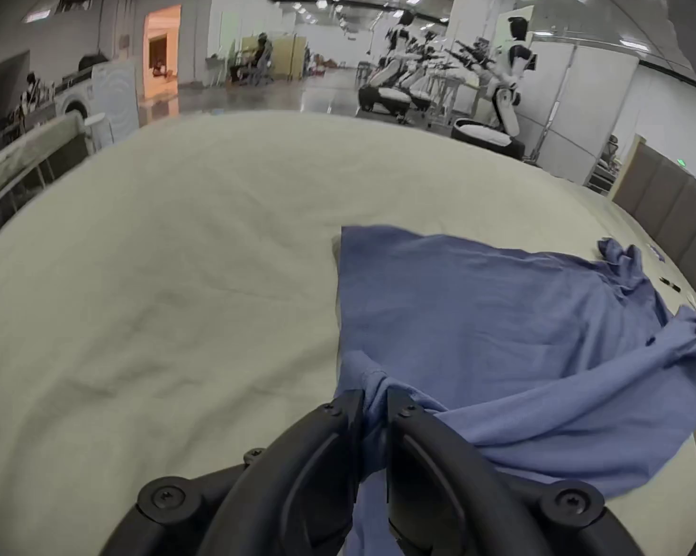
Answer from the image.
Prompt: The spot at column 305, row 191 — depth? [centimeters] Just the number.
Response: 35.3

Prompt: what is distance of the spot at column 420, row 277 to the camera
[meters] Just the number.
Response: 0.248

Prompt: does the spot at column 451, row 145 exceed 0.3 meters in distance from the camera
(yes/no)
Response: yes

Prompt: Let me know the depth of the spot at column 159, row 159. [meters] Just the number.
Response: 0.424

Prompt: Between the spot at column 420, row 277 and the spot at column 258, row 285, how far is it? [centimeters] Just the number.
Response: 14.7

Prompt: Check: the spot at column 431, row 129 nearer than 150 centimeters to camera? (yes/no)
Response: no

